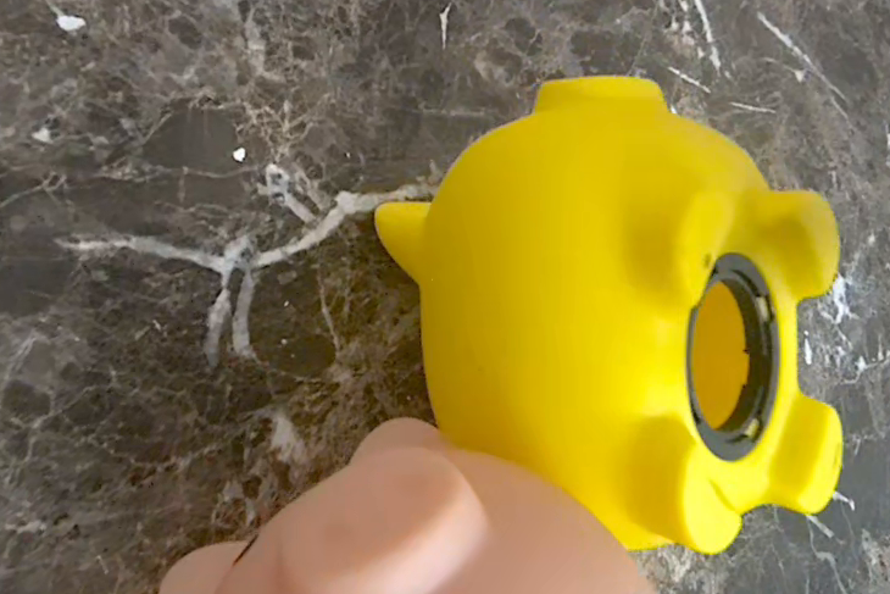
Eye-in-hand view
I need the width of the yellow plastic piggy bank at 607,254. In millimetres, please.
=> 110
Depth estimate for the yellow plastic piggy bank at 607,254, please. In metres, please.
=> 0.184
